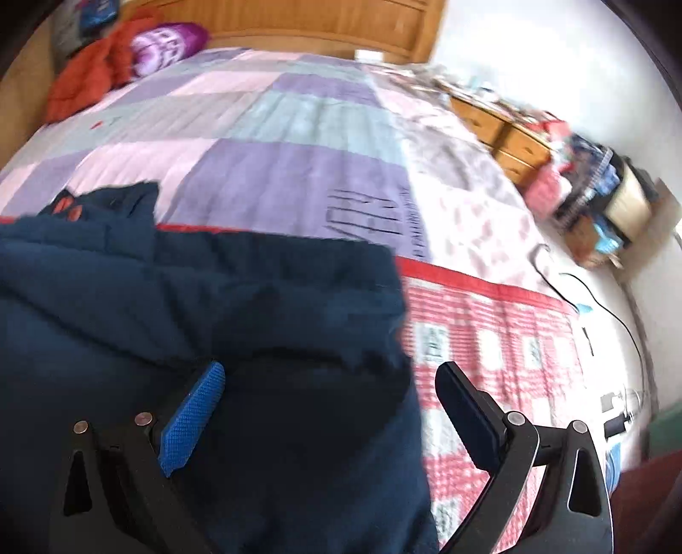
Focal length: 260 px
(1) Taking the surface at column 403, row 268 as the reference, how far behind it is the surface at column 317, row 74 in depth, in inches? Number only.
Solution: 17.5
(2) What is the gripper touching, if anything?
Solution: Dark navy fabric
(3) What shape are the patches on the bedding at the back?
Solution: The patches are roughly rectangular.
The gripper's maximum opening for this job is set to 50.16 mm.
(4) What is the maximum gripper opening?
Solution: The maximum gripper opening is 50.16 mm.
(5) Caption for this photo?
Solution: Gripper folding clothing on a bed
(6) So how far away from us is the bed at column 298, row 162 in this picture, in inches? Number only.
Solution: 13.2
